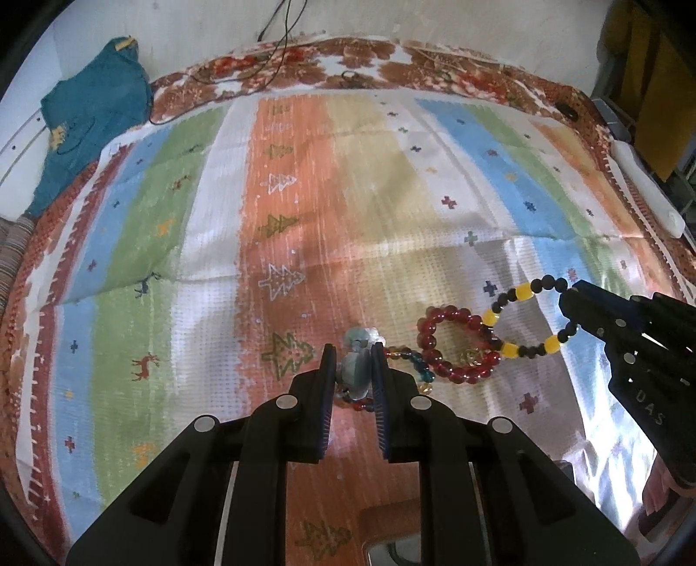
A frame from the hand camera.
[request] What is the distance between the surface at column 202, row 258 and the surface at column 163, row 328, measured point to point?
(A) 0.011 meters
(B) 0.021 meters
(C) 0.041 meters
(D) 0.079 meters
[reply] D
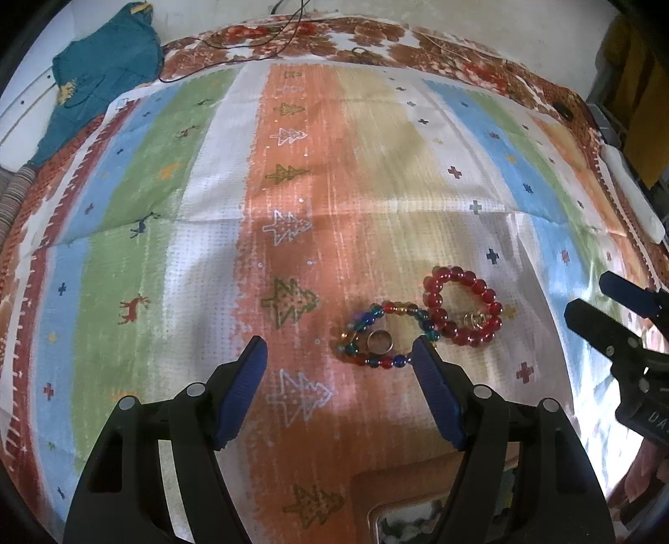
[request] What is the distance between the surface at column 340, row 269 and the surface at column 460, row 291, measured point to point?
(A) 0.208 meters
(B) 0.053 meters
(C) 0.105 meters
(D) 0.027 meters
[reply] C
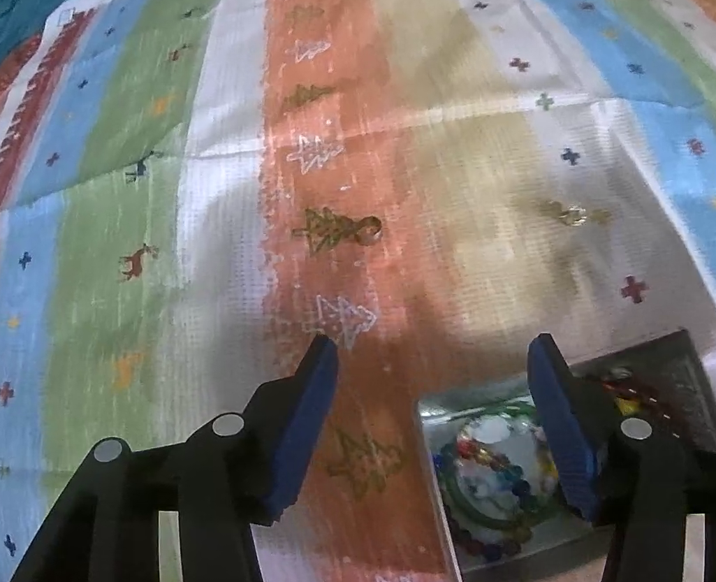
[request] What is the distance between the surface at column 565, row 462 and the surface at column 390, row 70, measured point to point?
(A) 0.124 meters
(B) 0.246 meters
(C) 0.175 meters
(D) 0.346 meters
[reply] D
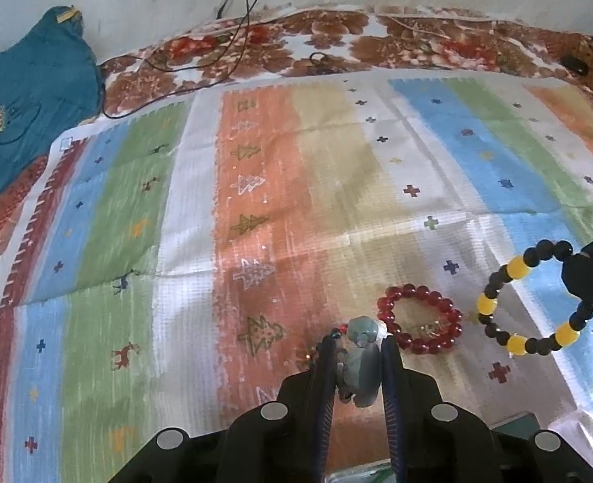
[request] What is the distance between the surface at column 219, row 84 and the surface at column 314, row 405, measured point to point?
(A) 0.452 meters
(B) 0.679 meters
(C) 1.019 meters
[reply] B
